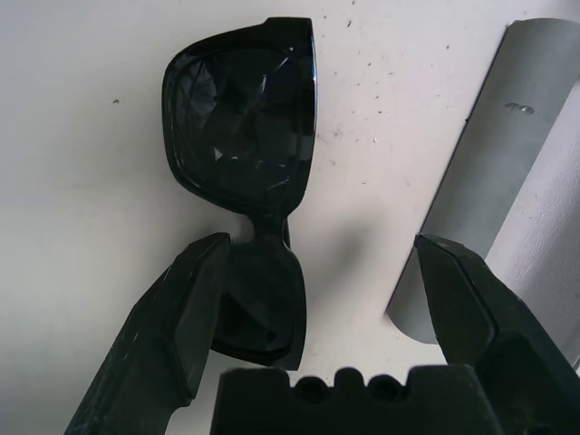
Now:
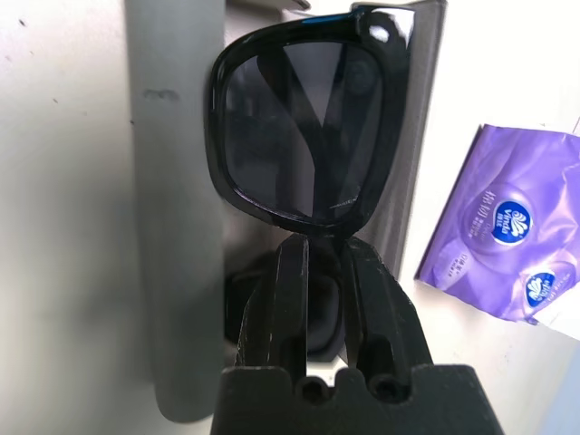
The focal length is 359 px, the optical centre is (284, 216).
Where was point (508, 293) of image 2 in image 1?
out of view
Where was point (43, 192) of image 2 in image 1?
[410, 150]
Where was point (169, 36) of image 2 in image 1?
[547, 75]
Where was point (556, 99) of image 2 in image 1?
out of view
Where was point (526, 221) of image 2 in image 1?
out of view
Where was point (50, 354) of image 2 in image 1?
[358, 255]
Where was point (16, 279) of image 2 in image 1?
[372, 198]
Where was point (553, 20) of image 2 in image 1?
out of view
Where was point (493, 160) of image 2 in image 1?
out of view
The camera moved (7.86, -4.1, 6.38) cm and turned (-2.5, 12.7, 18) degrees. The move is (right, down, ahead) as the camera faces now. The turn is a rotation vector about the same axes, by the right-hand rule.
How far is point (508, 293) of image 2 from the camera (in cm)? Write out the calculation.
Match in image 1: out of view, so can't triangulate
Estimated depth ≈ 21.0 cm
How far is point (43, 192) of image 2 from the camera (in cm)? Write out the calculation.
Match in image 1: (410, 150)
Lens distortion: small
With the camera's turn undone = (410, 150) rotated by (2.5, -12.7, -18) degrees = (300, 115)
Parallax in x = 300 - 43 = 257 px
Pixels from centre = 300 - 284 = 16 px
Depth = (focal length * move right - pixels from centre * move ahead) / parallax = (359 * 7.86 - 16 * 6.38) / 257 = (2821.74 - 102.08) / 257 = 2719.66 / 257 = 10.6 cm
